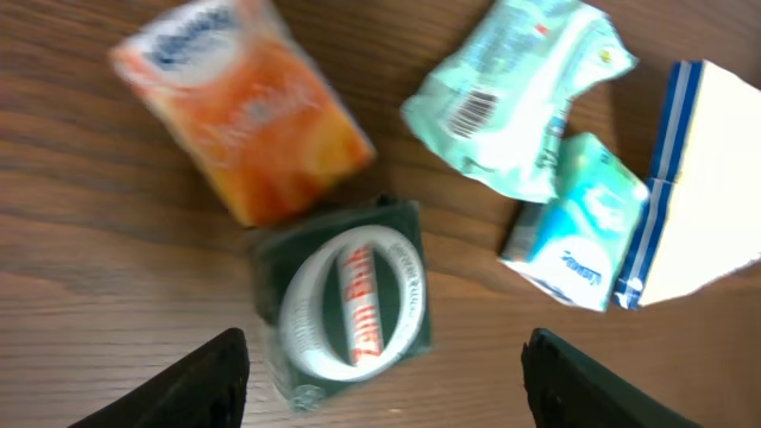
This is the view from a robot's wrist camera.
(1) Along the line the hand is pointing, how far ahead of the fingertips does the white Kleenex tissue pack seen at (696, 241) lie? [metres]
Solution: 0.102 metres ahead.
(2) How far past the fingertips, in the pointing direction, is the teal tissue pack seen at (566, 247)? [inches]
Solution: Close to 3.2 inches.
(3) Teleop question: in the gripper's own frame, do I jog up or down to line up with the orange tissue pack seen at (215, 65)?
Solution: In the gripper frame, the vertical direction toward the orange tissue pack seen at (215, 65) is up.
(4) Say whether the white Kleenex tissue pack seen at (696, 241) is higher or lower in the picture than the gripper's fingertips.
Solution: In the picture, the white Kleenex tissue pack seen at (696, 241) appears higher than the gripper's fingertips.
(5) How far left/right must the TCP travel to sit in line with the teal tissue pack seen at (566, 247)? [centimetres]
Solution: Something like 8.4 centimetres to the right.
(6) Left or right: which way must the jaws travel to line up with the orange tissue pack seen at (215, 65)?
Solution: I'd say left.
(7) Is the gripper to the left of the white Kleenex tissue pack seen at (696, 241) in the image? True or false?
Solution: true
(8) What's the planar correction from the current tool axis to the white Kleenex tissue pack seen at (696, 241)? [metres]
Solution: Move the gripper 0.163 metres to the right and 0.028 metres down.
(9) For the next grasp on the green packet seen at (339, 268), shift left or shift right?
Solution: Hmm, left.
